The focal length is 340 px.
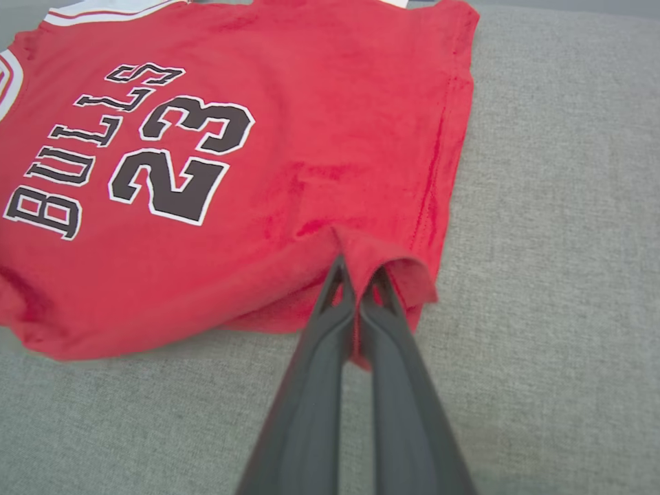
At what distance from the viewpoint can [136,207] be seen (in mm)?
211

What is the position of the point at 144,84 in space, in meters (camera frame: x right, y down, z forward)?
(-0.142, -0.126, 0.266)

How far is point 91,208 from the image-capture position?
0.219 m

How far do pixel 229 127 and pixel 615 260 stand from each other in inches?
9.42

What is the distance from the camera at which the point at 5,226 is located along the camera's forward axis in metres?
0.228

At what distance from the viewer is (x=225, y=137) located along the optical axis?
0.226 meters

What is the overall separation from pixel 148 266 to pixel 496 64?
26.0cm

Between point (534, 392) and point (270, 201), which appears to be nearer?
point (534, 392)

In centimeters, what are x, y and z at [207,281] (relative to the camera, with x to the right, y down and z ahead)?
(-6.4, 1.8, 18.4)

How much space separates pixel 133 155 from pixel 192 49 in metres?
0.115

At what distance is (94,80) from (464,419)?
357 mm

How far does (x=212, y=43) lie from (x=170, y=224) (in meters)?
0.174

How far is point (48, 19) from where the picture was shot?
0.345 m

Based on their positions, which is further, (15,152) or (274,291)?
(15,152)

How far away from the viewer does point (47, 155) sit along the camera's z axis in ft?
0.817

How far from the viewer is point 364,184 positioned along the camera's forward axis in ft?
0.622

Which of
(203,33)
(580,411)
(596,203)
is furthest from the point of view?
(203,33)

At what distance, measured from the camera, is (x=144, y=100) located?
25.6cm

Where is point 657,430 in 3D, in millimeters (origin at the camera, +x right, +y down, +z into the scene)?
(140, 79, 126)

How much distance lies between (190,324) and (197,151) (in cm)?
11.3

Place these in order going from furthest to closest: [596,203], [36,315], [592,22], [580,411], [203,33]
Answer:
[203,33]
[592,22]
[36,315]
[596,203]
[580,411]

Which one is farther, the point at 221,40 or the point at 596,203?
the point at 221,40

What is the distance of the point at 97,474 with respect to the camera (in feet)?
0.545
